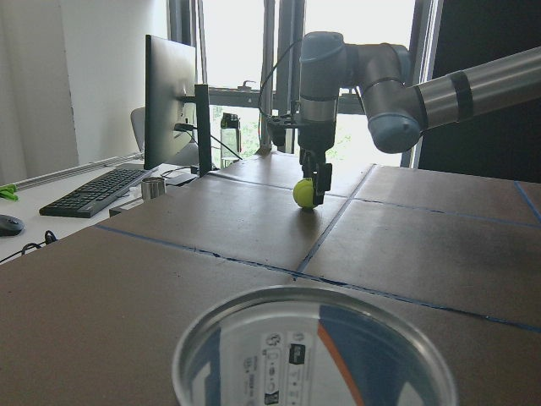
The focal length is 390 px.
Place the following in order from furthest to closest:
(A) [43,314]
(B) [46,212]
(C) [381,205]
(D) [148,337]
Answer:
1. (B) [46,212]
2. (C) [381,205]
3. (A) [43,314]
4. (D) [148,337]

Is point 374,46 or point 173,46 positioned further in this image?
point 173,46

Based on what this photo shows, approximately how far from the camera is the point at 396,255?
65.3 centimetres

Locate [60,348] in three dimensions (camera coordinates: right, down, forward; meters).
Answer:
(-0.221, 0.151, 0.412)

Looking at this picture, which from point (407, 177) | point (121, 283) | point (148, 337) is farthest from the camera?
point (407, 177)

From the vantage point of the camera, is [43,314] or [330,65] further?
[330,65]

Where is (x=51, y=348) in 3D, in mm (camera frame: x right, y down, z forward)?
(-230, 151, 412)

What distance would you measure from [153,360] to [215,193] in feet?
1.87

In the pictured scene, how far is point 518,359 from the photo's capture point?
42.1 cm

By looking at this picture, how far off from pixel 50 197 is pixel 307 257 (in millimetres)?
892

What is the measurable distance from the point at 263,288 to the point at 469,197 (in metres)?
0.69

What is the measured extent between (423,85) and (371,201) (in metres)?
0.33

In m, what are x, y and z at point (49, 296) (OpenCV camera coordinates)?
(-0.284, 0.117, 0.504)

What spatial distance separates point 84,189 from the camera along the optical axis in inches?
46.78

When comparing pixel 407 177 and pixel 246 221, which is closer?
pixel 246 221

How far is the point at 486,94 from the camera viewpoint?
2.027ft

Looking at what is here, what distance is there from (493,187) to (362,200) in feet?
1.39

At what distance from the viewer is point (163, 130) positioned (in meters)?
1.05

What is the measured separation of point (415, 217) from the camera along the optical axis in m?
0.83

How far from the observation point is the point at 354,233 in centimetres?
73.2

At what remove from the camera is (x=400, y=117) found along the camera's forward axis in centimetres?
63.0

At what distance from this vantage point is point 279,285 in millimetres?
549
